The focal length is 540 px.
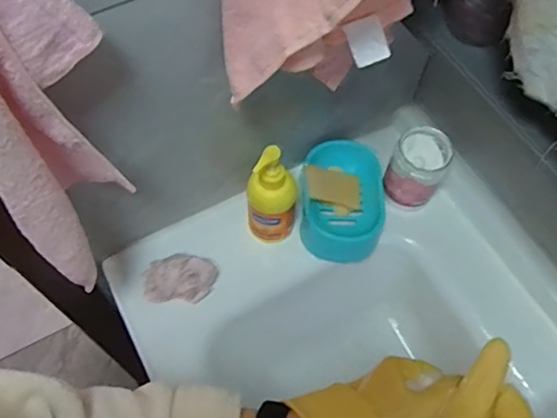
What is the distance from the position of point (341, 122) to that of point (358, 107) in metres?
0.032

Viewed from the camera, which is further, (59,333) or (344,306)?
(59,333)

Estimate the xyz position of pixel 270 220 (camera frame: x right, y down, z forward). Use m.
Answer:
(-0.010, 0.015, 0.684)

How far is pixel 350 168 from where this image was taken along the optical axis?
2.492 feet

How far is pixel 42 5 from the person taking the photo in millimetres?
345

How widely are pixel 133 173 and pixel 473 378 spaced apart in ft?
1.295

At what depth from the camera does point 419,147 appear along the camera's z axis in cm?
72.7

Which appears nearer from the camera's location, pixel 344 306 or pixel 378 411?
pixel 378 411

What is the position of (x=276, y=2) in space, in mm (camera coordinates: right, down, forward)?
(-2, -164, 426)

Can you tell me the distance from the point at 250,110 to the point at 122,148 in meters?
0.151

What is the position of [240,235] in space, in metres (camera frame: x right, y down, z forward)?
(-0.053, 0.037, 0.753)

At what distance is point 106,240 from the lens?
2.255ft

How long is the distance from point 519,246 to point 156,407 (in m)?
0.549

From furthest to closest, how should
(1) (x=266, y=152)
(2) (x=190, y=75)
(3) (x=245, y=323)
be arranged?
(3) (x=245, y=323) → (1) (x=266, y=152) → (2) (x=190, y=75)

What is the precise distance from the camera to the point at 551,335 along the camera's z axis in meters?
0.712

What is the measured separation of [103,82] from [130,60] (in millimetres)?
31

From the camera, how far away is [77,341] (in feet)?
4.683

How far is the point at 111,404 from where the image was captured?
15.59 inches

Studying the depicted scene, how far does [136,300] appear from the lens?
681mm

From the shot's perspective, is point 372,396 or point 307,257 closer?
point 372,396

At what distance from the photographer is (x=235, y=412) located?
39.8 cm

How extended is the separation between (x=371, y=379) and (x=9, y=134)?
0.323 meters

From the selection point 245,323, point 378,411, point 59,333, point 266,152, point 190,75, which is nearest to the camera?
point 378,411
